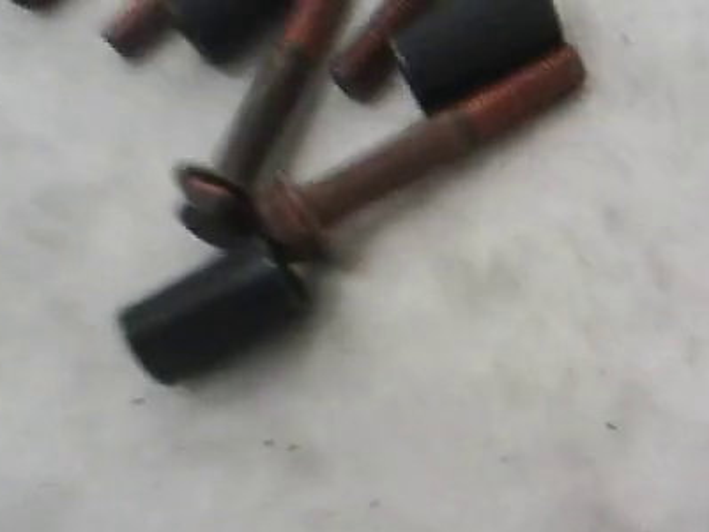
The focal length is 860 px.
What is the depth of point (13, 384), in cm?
19.1
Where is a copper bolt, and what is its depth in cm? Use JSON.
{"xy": [296, 212], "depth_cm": 17.2}
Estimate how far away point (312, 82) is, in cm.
20.2
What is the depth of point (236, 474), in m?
0.171
